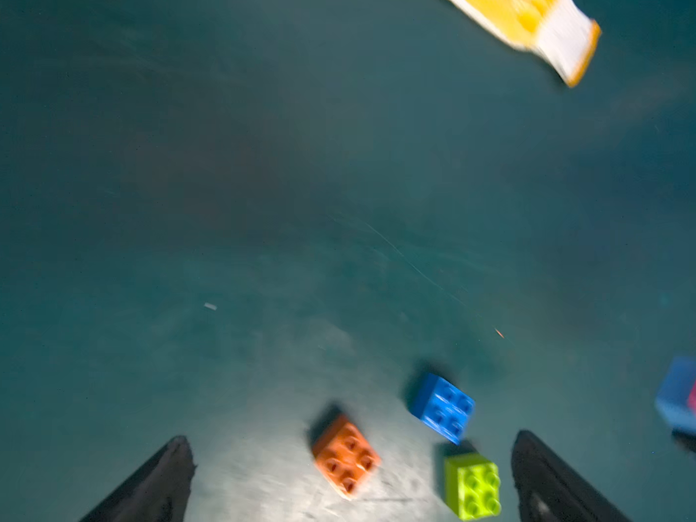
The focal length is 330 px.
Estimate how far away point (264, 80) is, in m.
0.236
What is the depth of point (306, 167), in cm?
23.9
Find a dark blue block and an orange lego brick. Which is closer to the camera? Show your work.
Dark blue block: pixel (441, 405), depth ≈ 23.1 cm
Orange lego brick: pixel (345, 457), depth ≈ 20.7 cm
Comparison: 20.7 < 23.1
Closer to the camera: orange lego brick
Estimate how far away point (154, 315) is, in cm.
20.1
